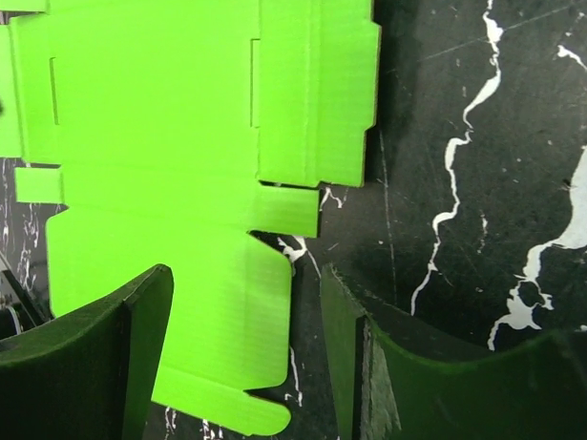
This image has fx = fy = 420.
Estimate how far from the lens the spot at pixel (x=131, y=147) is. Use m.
It's 0.205 m away.
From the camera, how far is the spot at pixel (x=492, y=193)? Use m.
Roughly 0.130 m.
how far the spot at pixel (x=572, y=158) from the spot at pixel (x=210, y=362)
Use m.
0.174 m
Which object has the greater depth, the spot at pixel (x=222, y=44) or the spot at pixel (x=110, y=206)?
My answer is the spot at pixel (x=110, y=206).
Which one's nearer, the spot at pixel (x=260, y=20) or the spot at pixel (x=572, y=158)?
Should be the spot at pixel (x=572, y=158).
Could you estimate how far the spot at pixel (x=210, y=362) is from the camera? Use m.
Roughly 0.208 m.
